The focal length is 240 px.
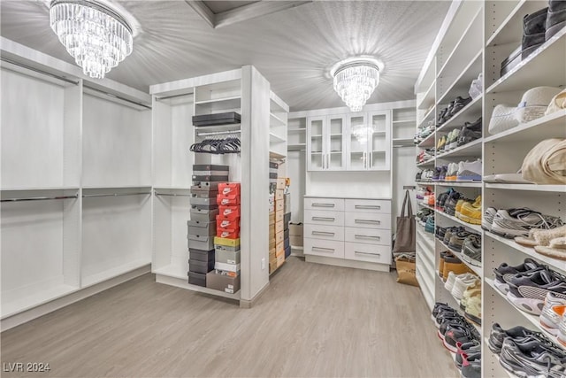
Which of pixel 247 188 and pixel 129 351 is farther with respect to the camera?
pixel 247 188

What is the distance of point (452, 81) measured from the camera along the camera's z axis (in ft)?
6.79

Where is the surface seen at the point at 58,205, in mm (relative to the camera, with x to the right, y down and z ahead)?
(-2420, 181, 2604)

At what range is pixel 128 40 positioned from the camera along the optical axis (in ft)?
5.90

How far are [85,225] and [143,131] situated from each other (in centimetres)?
145

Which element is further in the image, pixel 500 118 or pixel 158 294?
pixel 158 294

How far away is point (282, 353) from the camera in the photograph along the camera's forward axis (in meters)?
1.78

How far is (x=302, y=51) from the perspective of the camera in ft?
7.22

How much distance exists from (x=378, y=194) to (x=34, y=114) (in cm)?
435

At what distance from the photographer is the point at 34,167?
94.4 inches

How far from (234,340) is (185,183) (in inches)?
78.1

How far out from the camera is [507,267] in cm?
111

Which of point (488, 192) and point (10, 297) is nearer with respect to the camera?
point (488, 192)

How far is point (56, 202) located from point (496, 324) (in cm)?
377

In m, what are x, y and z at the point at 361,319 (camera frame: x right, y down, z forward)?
(0.72, 1.20, 2.23)

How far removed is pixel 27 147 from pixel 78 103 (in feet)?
2.05

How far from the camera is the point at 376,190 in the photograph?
154 inches

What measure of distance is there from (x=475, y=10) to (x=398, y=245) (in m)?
2.69

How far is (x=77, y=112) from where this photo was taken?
8.34 ft

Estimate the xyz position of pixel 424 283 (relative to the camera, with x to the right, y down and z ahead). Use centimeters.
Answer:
(152, 101, 258)

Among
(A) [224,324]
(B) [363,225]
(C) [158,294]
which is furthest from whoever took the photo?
(B) [363,225]

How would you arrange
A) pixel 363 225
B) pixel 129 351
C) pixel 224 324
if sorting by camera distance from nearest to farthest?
pixel 129 351, pixel 224 324, pixel 363 225

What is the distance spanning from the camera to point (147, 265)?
334 centimetres
